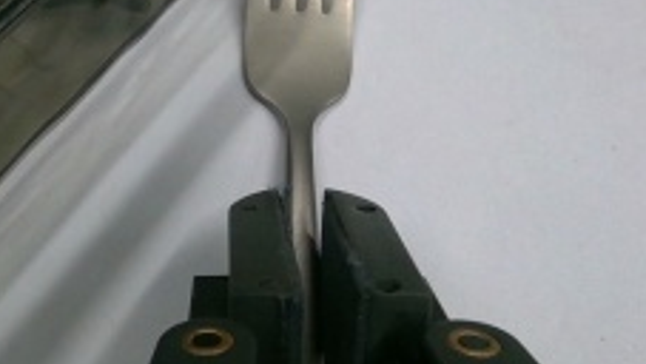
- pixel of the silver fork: x=300, y=21
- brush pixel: Brush not visible
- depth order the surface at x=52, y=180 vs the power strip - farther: Power strip not visible
